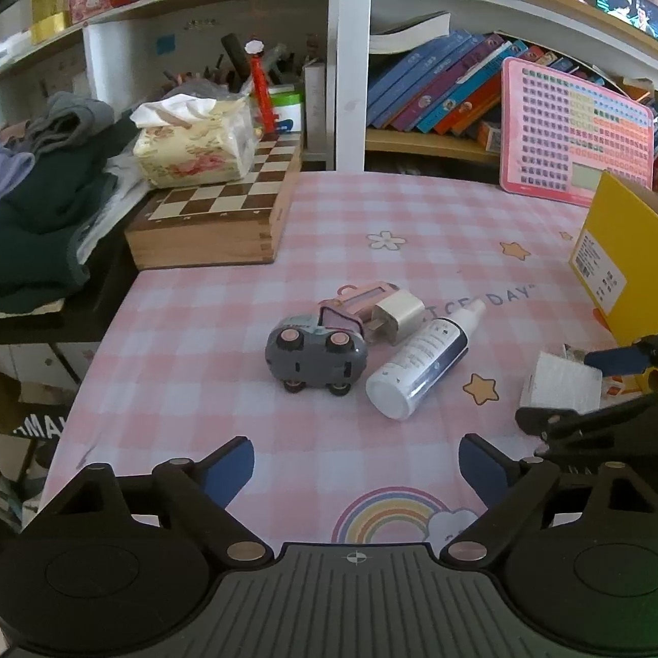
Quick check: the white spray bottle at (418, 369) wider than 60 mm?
No.
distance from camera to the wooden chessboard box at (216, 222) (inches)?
11.9
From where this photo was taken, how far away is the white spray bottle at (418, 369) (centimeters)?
22.1
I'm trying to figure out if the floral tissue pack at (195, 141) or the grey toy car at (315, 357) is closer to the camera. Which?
grey toy car
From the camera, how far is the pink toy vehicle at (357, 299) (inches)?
11.3
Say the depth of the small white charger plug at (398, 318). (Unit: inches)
10.2
